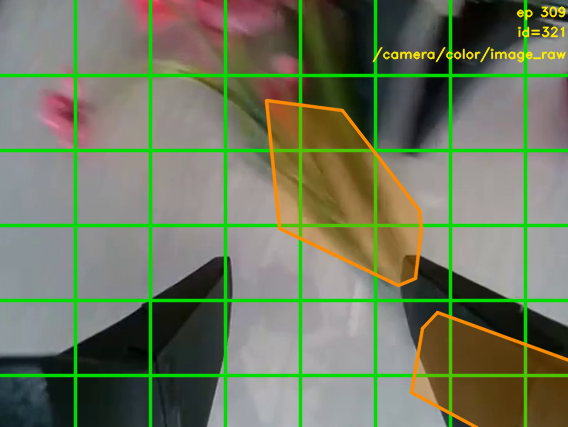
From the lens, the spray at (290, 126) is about 206 mm away.
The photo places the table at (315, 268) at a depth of 200 mm.
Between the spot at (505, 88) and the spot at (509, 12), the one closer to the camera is the spot at (509, 12).
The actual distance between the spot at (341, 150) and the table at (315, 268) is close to 63 mm.
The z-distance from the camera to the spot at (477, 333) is 73 mm.
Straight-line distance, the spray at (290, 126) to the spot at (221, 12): 69 mm.
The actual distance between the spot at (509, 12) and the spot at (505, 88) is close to 75 mm.
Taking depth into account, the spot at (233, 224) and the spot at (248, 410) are 87 mm apart.
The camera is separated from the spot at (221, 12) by 205 mm.
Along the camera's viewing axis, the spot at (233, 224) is 194 mm out.
